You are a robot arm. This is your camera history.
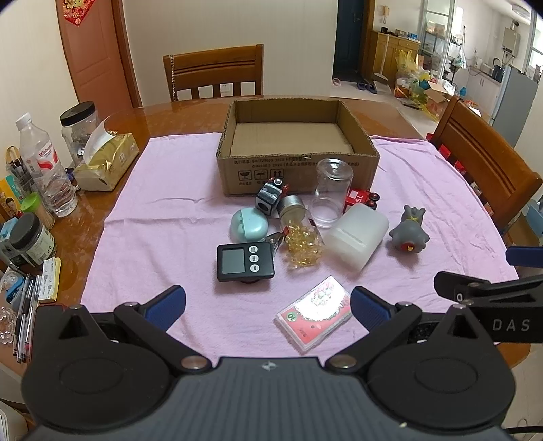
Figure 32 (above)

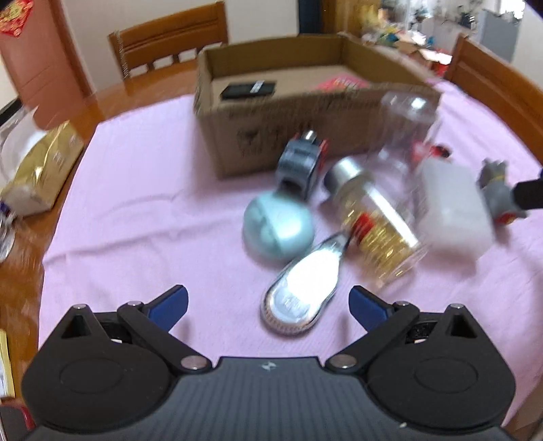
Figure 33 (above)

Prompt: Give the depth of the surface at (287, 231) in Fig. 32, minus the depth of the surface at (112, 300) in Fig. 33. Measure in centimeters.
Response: 14.8 centimeters

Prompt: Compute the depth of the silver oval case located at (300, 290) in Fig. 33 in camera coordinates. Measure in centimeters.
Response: 16.1 centimeters

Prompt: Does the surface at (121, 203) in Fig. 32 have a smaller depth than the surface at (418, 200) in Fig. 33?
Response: no

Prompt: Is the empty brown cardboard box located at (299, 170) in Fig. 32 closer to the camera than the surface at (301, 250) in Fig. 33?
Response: no

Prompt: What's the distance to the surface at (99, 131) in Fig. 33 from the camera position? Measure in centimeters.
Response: 32.9 centimeters

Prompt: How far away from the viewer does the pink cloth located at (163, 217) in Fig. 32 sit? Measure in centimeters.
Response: 37.4 centimeters

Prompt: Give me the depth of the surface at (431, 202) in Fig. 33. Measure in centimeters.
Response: 16.5 centimeters

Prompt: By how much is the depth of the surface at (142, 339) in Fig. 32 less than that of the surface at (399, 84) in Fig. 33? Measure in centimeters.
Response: 18.8 centimeters

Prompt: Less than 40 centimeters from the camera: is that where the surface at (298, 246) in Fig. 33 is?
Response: yes

